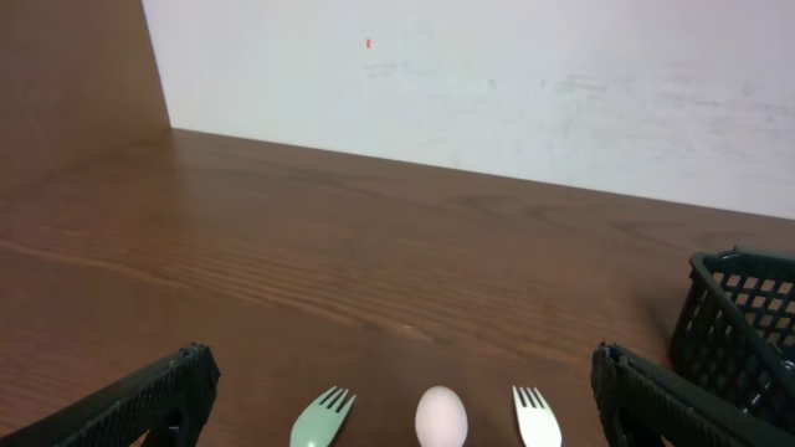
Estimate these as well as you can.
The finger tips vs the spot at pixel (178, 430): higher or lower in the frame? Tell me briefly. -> In the frame, the finger tips appear higher than the spot at pixel (178, 430).
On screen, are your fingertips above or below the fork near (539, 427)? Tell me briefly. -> In the photo, the fingertips are above the fork near (539, 427).
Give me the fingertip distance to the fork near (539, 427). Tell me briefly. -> About 20.7 centimetres straight-line.
